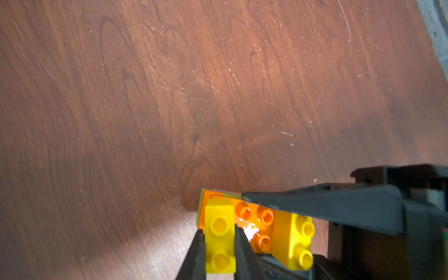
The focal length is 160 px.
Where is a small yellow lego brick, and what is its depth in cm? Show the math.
Position in the image: (220, 210)
Edge pixels: (204, 236), (234, 235)
Apparent size = √((234 − 204)² + (236 − 235)²) = 30 px
Real size ≈ 1.4 cm
Depth = focal length × real size ÷ apparent size = 160 × 1.4 ÷ 30 = 7.5 cm
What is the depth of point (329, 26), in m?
0.254
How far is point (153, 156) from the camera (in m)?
0.158
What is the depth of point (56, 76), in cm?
14.4
